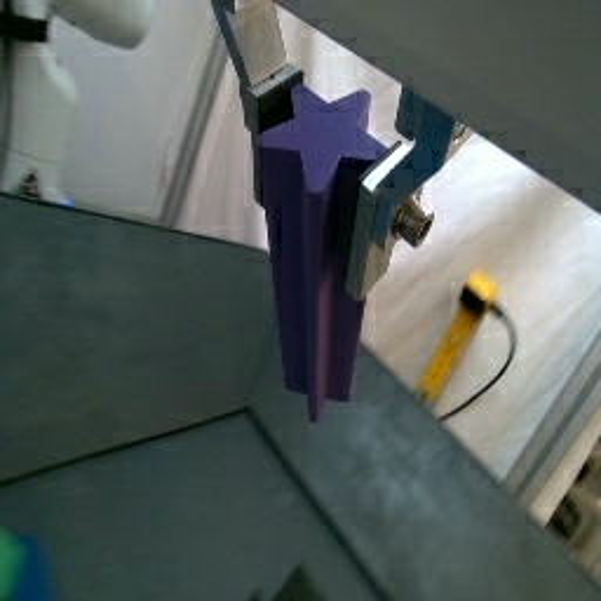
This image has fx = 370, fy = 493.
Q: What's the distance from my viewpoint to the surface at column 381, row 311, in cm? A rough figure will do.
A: approximately 71 centimeters
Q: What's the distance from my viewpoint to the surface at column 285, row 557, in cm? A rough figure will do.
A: approximately 45 centimeters
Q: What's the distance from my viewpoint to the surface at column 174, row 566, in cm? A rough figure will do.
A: approximately 37 centimeters
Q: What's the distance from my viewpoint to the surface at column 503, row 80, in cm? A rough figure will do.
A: approximately 6 centimeters
